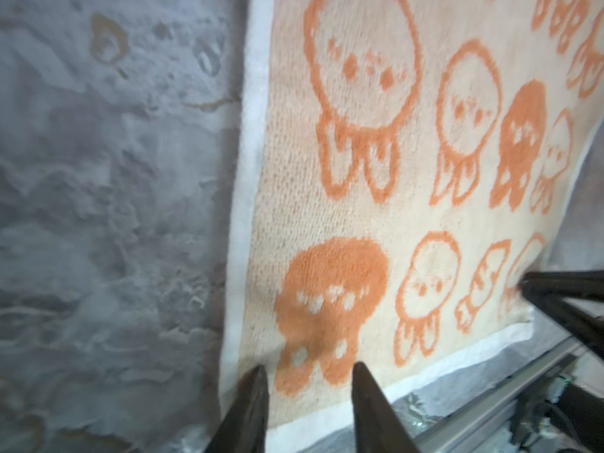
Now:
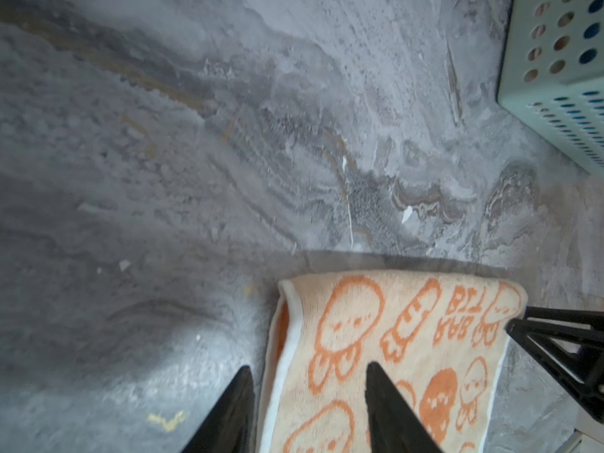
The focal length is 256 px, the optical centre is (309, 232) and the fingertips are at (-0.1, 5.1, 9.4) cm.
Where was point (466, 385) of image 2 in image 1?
[548, 149]
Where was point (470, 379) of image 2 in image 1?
[554, 143]
